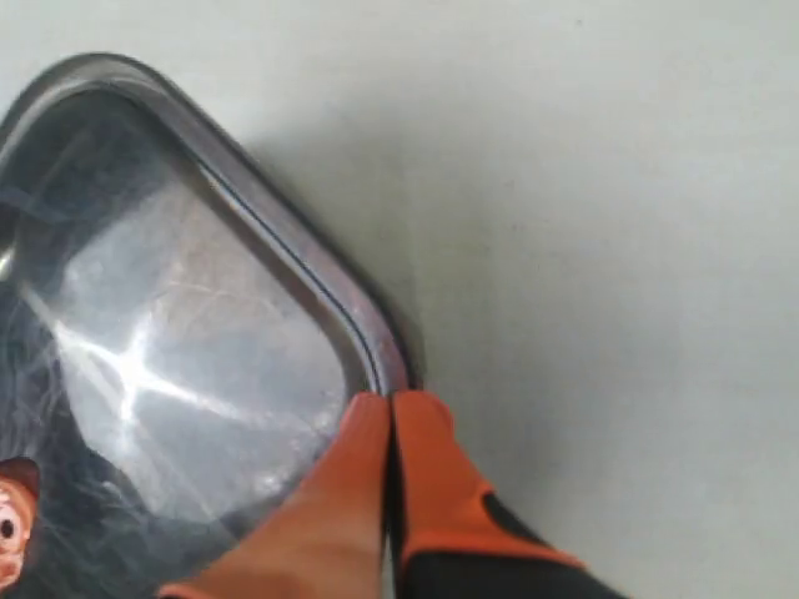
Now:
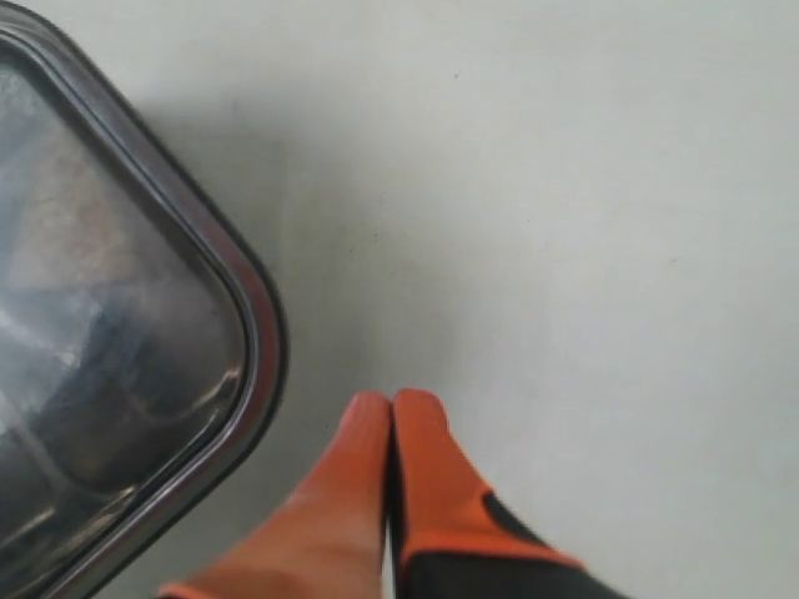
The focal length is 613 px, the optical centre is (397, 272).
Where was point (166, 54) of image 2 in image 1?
[267, 77]
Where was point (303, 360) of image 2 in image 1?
[453, 374]
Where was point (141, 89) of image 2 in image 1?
[249, 118]
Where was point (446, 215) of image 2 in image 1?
[592, 187]
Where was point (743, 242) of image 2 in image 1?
out of view
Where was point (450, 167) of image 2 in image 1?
[588, 131]
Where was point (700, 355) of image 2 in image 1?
out of view
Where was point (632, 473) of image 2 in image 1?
out of view
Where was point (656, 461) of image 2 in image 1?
out of view
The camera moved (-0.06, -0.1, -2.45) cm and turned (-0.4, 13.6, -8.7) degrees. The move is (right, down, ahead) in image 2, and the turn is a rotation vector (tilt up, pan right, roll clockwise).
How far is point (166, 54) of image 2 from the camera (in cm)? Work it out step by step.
Same point in image 1: (267, 77)
Lens distortion: small
Without the rotation = (267, 77) rotated by (0.4, -13.6, 8.7) degrees = (139, 26)
Shift in y = 26 - 54 = -28 px
Pixels from centre = 26 - 272 = -246 px
Depth = (focal length * move down - pixels from centre * move ahead) / shift = (613 * (-0.1) - (-246) * (-2.45)) / (-28) = (-61.3 - 602.7) / (-28) = -664 / (-28) = 23.7 cm
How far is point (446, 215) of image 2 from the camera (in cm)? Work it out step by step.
Same point in image 1: (592, 187)
Lens distortion: small
Without the rotation = (592, 187) rotated by (0.4, -13.6, 8.7) degrees = (451, 205)
Shift in y = 205 - 215 = -10 px
Pixels from centre = 205 - 272 = -67 px
Depth = (focal length * move down - pixels from centre * move ahead) / shift = (613 * (-0.1) - (-67) * (-2.45)) / (-10) = (-61.3 - 164.15) / (-10) = -225.45 / (-10) = 22.5 cm
